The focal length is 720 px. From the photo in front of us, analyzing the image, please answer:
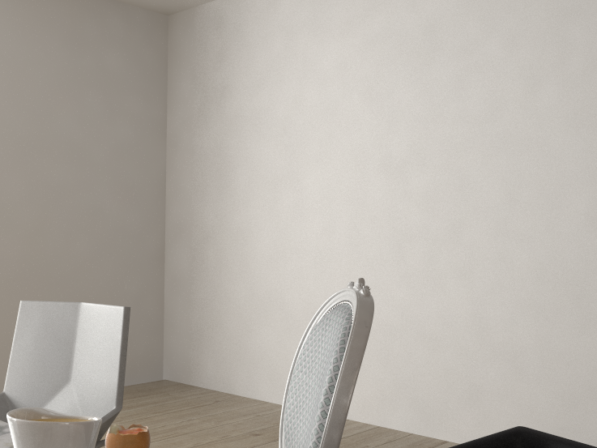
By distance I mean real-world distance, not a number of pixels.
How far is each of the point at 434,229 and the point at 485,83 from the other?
2.29 ft

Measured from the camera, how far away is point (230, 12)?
4339 millimetres

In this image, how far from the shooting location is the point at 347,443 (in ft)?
10.5

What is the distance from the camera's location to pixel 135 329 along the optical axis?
4.58m

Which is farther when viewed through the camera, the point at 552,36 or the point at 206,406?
the point at 206,406

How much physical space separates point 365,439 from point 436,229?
1007mm

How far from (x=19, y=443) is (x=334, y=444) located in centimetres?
44

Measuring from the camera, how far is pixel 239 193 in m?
4.24

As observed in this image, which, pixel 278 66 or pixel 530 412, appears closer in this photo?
pixel 530 412

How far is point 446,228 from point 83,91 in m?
2.37

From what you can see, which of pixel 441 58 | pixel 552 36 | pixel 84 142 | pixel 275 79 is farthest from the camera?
pixel 84 142

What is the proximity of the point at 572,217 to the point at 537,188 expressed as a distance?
19cm

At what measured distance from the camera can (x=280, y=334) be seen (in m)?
3.98

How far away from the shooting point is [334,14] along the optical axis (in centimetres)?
375

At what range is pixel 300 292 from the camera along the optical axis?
3876 millimetres

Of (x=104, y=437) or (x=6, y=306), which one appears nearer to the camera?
(x=104, y=437)

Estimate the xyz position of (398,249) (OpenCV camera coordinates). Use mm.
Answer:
(479, 121, 3430)

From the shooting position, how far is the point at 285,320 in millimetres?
3950

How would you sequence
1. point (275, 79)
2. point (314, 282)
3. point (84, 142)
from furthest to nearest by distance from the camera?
point (84, 142), point (275, 79), point (314, 282)

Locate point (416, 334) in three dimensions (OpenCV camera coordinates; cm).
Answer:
(55, 52, 334)

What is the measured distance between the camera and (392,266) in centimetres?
345

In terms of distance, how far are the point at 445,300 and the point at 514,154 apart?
0.73 m

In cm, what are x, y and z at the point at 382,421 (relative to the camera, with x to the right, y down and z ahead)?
(41, 96, 347)
